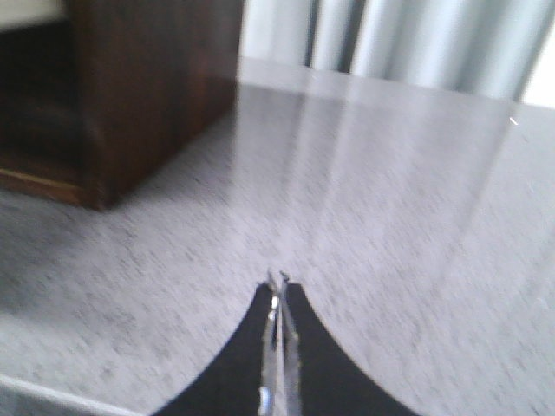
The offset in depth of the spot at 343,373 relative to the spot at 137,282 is -14.9 centimetres.
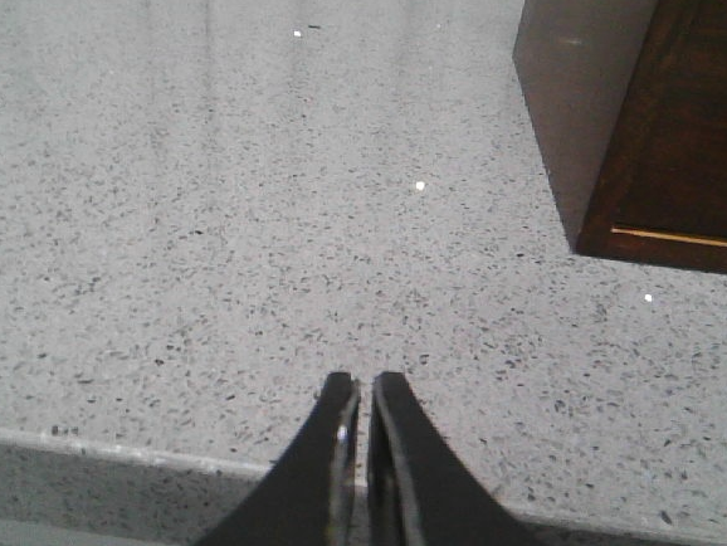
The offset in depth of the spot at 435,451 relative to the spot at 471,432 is -9.9 centimetres.
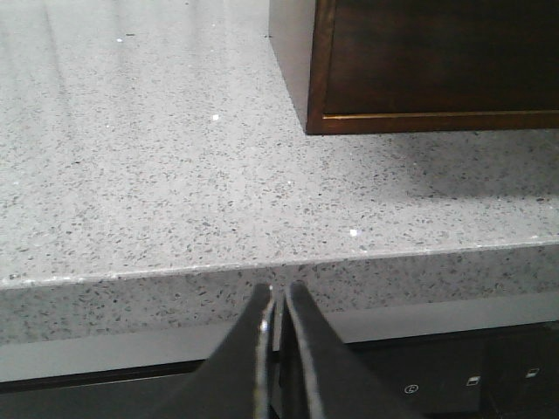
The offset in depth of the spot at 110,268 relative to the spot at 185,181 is -5.3 centimetres.
